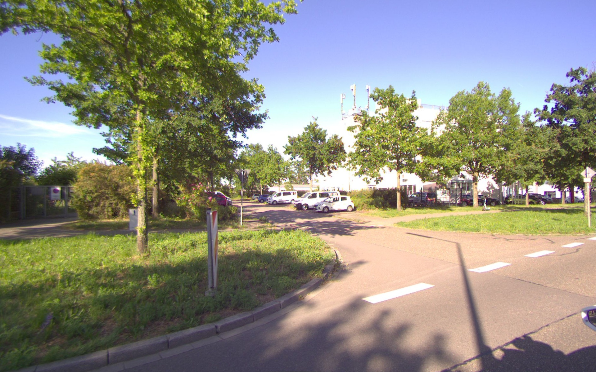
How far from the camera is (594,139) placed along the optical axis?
59.2 ft

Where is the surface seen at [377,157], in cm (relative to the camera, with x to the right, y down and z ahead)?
(560, -210, 2213)

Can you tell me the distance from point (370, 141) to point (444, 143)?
6030 millimetres

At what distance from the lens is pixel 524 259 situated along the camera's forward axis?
706cm

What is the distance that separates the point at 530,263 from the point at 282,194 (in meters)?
41.5

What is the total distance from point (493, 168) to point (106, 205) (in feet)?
118

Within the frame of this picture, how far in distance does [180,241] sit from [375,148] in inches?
670

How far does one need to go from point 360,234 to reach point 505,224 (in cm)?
763

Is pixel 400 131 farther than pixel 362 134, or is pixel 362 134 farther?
pixel 362 134

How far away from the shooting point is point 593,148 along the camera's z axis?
18864 mm

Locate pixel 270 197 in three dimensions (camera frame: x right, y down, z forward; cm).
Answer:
(-450, 133, 4692)

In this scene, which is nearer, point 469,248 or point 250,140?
point 469,248

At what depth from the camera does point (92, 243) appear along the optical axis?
24.9ft

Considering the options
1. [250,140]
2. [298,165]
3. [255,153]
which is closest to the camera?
[298,165]

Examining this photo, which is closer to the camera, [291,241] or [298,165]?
[291,241]

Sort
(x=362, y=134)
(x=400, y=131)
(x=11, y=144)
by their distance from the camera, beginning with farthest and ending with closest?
1. (x=362, y=134)
2. (x=400, y=131)
3. (x=11, y=144)

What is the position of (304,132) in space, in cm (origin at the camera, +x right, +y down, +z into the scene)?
(52, -639, 3645)

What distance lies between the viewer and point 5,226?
11.7 metres

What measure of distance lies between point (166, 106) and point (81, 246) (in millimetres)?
3941

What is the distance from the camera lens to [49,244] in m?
7.66

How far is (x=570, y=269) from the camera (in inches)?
241

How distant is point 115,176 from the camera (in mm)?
15384

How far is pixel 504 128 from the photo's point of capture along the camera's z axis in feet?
89.9
